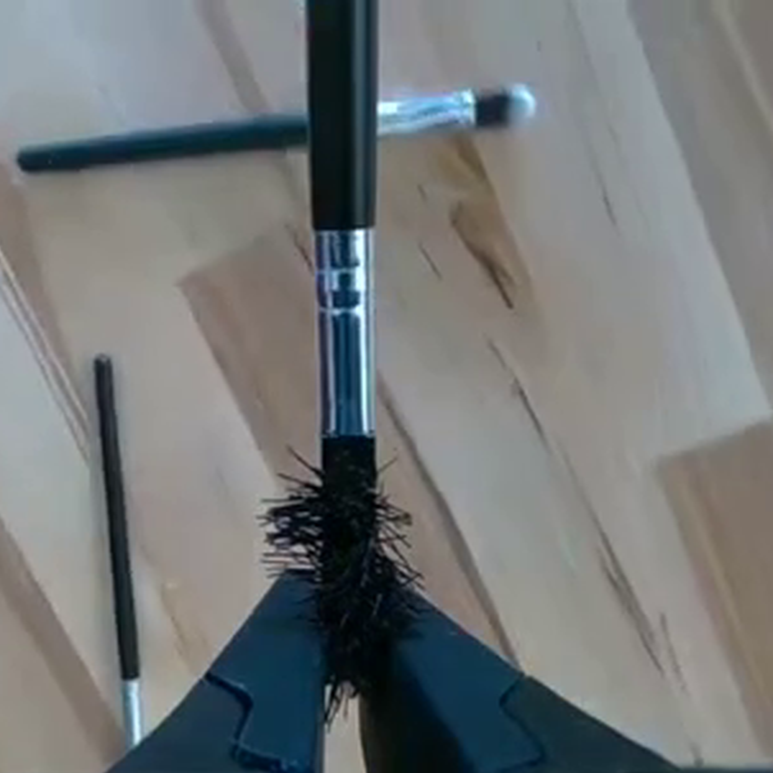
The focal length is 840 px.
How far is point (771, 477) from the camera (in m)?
0.23
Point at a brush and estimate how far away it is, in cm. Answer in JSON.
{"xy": [336, 528], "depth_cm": 9.5}
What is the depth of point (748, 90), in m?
0.20
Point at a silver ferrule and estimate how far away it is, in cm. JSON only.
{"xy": [341, 244], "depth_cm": 8.8}
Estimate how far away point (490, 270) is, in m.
0.22
